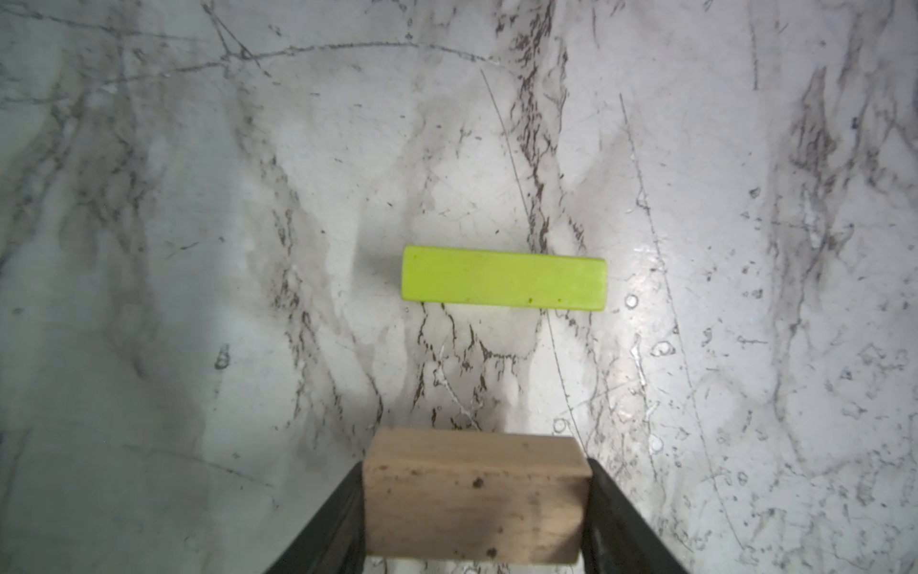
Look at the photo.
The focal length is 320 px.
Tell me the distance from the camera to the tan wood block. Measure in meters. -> 0.083 m
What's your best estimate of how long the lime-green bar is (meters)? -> 0.060 m
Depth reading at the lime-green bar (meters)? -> 0.093 m
